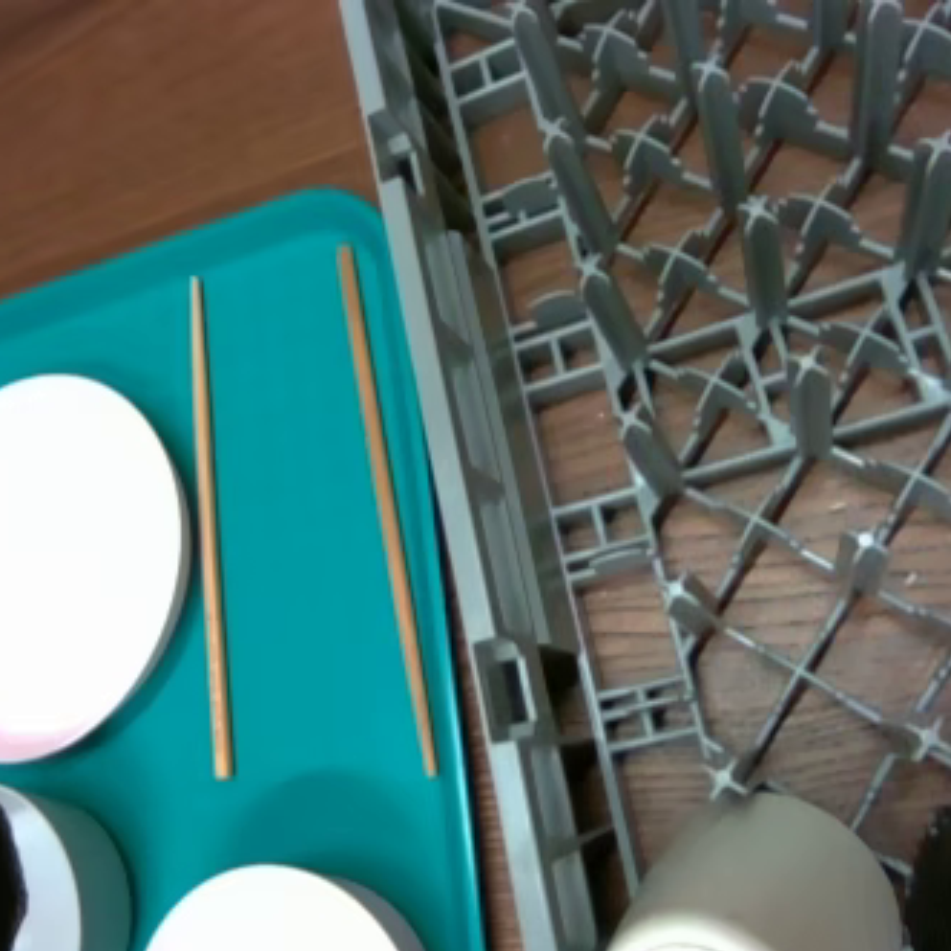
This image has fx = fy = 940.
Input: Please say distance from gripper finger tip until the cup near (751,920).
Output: Something like 16.0 centimetres.
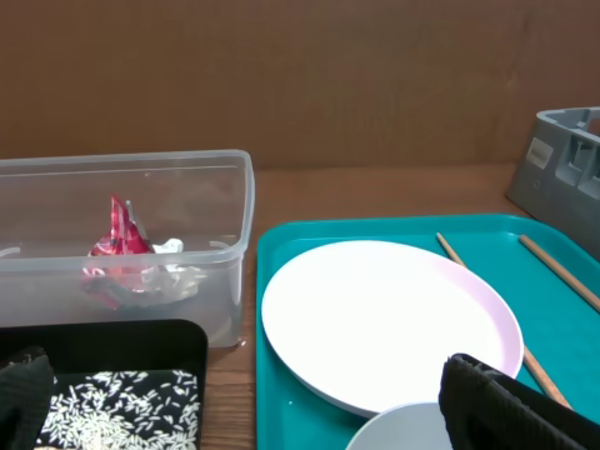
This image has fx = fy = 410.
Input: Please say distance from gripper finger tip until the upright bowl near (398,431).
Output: Something like 15.9 centimetres.
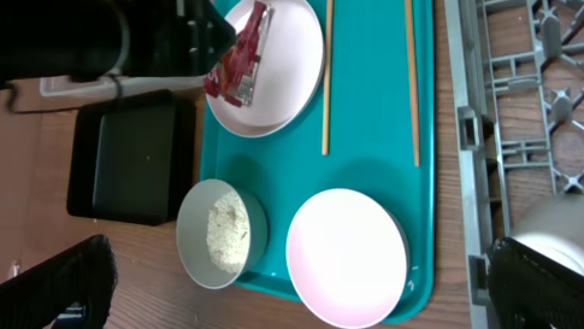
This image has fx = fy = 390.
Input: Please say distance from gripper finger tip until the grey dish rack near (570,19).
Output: Something like 32.6 centimetres.
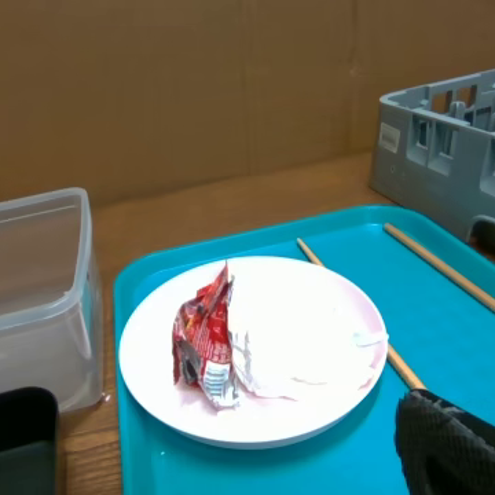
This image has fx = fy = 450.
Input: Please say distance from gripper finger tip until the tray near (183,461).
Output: Something like 19.3 centimetres.
